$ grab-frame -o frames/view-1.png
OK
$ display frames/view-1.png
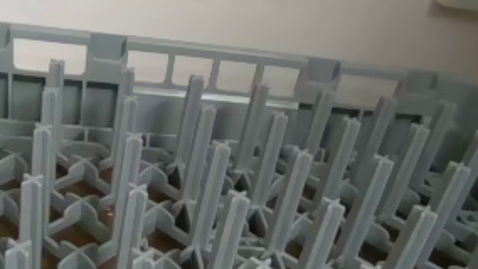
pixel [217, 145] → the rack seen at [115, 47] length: 169 mm
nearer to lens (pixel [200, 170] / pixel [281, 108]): Pixel [200, 170]
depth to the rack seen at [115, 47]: 458 mm
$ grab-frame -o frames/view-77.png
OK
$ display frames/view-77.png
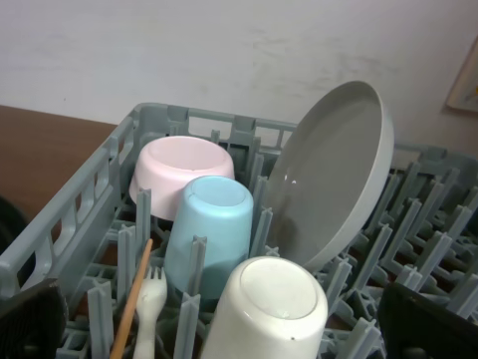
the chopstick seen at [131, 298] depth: 236 mm
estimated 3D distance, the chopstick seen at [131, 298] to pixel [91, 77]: 479 mm
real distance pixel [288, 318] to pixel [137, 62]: 526 mm
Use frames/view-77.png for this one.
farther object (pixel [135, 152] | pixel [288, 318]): Pixel [135, 152]
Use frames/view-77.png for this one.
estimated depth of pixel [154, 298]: 244 mm
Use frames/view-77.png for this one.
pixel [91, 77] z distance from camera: 577 mm
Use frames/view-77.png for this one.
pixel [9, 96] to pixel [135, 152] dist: 384 mm
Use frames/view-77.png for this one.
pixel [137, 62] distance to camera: 562 mm
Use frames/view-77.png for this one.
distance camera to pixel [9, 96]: 598 mm
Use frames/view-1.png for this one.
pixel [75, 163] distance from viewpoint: 407 mm
